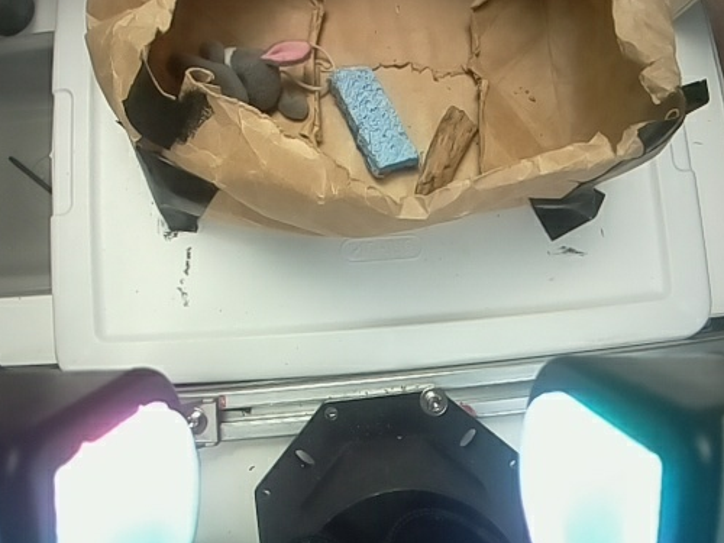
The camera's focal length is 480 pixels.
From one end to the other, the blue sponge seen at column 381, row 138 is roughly 66 mm.
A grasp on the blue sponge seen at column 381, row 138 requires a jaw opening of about 28 mm.
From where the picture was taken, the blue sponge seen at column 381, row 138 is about 279 mm away.
